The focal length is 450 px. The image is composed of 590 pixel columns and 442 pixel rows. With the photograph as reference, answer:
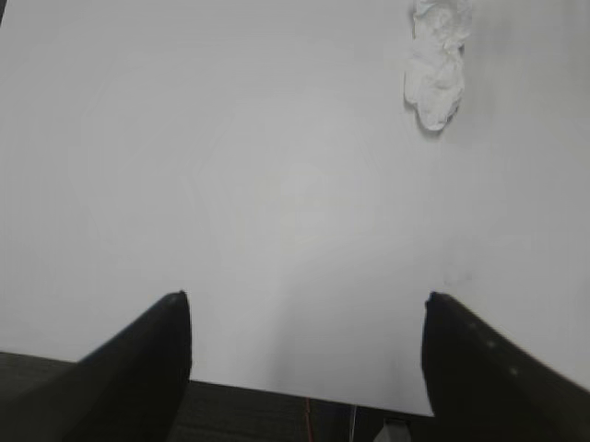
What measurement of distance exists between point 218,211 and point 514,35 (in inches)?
9.50

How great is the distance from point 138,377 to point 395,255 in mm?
234

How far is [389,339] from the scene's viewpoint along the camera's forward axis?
0.960ft

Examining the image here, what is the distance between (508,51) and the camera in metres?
0.319

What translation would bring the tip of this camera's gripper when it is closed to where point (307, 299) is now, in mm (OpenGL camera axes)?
(4, -28, -181)

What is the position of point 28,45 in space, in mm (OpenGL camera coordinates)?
(-205, 124, -346)

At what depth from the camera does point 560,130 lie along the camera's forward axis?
12.12 inches

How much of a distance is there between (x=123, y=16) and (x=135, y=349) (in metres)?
0.325

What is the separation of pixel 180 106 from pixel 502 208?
0.772 feet

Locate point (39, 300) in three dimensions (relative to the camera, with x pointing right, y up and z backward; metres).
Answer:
(-0.178, -0.064, -0.315)

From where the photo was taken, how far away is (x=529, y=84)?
0.315 meters

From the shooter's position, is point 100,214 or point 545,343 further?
point 100,214

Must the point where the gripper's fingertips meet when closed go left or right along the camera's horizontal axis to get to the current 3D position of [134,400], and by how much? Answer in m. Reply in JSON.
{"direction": "left", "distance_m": 0.033}

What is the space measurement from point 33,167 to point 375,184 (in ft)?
0.806

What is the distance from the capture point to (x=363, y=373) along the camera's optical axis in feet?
0.952

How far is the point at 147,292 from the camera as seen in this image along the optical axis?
1.017 feet

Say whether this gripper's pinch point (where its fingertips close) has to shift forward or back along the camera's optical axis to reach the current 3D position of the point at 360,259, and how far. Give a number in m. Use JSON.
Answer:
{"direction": "forward", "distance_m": 0.182}

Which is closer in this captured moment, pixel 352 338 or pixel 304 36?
pixel 352 338

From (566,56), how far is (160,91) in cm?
28.7

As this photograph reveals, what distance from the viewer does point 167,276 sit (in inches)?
12.23

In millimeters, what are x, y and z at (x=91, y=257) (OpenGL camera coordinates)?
(-143, -34, -317)

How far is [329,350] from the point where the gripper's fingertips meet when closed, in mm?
185

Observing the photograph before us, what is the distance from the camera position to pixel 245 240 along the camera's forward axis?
1.017 feet

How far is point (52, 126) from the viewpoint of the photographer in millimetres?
334
